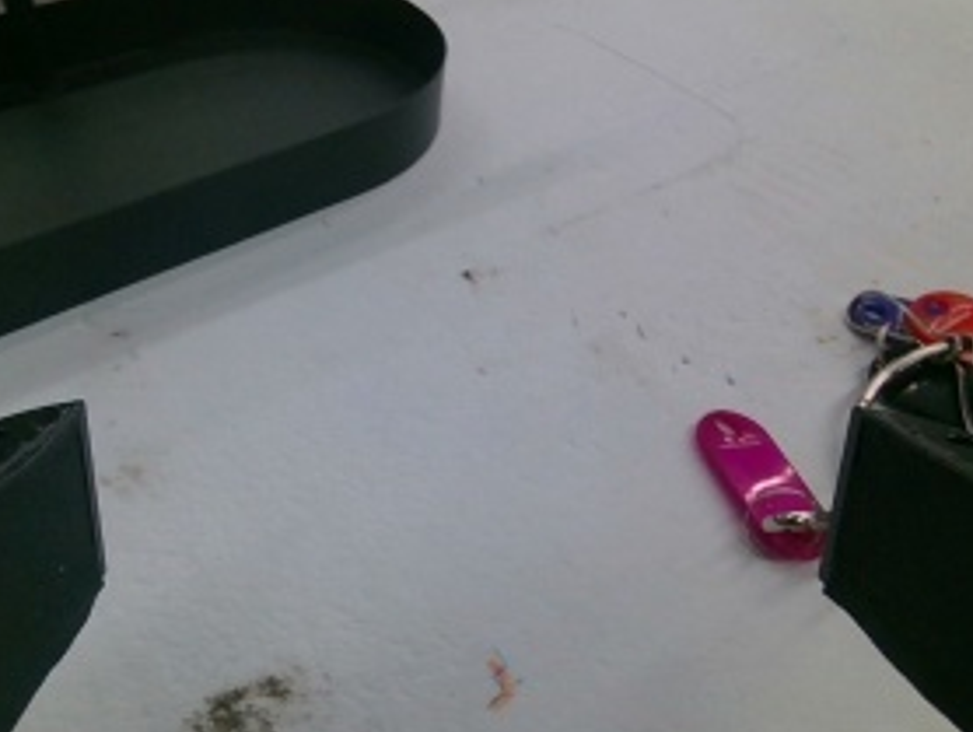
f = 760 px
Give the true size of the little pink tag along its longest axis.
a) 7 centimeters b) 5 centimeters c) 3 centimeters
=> b
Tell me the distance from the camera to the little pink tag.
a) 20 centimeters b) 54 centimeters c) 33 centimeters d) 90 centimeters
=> a
